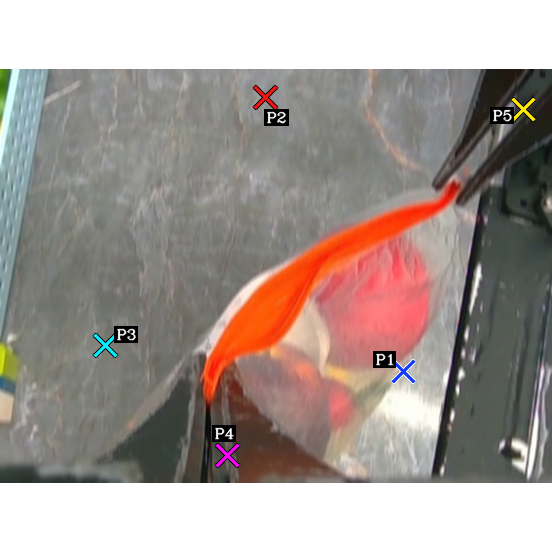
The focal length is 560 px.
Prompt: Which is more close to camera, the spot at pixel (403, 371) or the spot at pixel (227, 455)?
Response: the spot at pixel (227, 455)

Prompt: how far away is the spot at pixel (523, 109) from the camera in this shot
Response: 9.9 in

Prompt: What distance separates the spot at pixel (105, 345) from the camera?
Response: 16.3 in

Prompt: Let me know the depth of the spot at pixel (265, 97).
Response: 20.1 in

